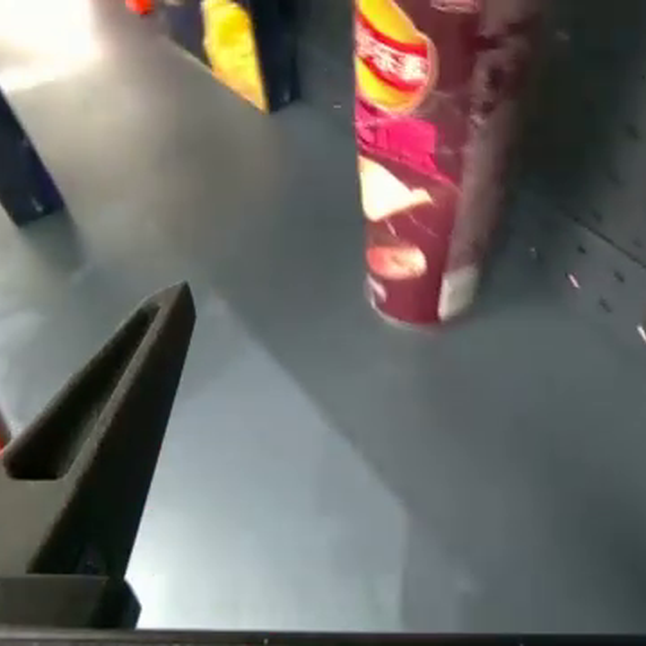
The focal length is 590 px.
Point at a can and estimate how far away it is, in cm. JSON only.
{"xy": [442, 47], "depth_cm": 20.7}
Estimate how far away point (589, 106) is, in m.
0.27
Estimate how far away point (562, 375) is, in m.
0.33
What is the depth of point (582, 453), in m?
0.30
